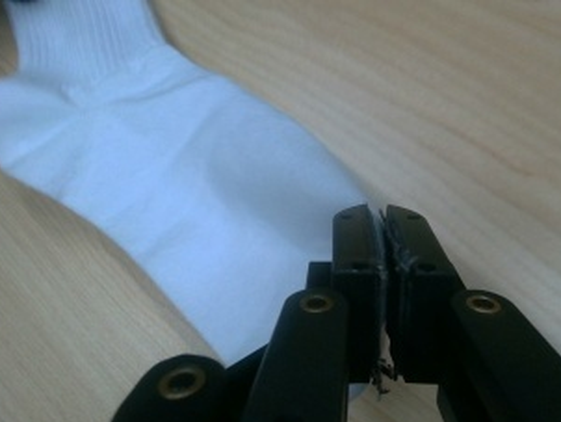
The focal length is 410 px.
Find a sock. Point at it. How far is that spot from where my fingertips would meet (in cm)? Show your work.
Where the fingertips would meet: at (367, 246), depth ≈ 11.2 cm
Sock: at (129, 134), depth ≈ 18.4 cm
Ahead = object depth − fingertip depth = 18.4 − 11.2 = 7.2 cm
Right of the fingertips ≈ -10.4 cm
Down from the fingertips ≈ -4.7 cm
Straight-line distance = √(ahead² + right² + down²) = √(7.2² + (-10.4)² + (-4.7)²) = 13.5 cm
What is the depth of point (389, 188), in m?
0.175
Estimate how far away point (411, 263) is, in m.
0.080
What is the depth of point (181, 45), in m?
0.209
